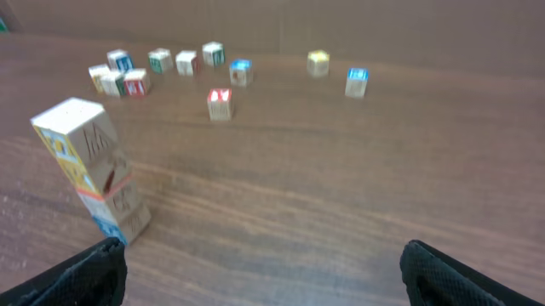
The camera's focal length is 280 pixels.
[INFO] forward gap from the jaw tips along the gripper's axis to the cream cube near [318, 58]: 41.7 centimeters.
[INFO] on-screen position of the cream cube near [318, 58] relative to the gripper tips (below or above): Above.
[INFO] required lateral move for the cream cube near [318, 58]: Right.
